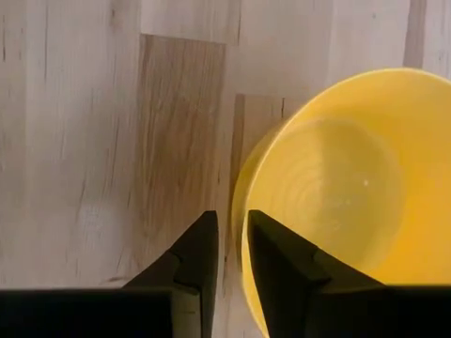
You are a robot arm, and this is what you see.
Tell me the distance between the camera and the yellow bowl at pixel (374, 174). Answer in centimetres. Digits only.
15.3
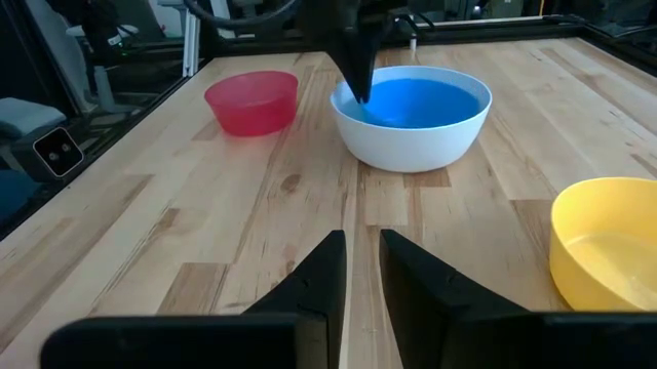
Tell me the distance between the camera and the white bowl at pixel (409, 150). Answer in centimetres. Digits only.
30.4
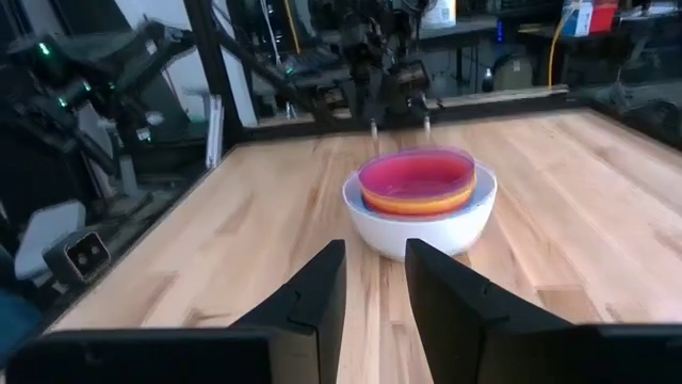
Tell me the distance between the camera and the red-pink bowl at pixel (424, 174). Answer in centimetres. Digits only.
41.5
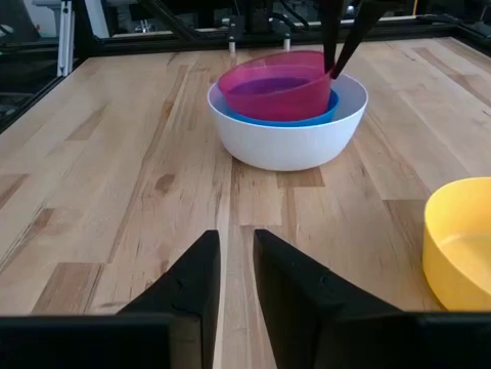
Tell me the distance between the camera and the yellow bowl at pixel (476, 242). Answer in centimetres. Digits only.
24.4
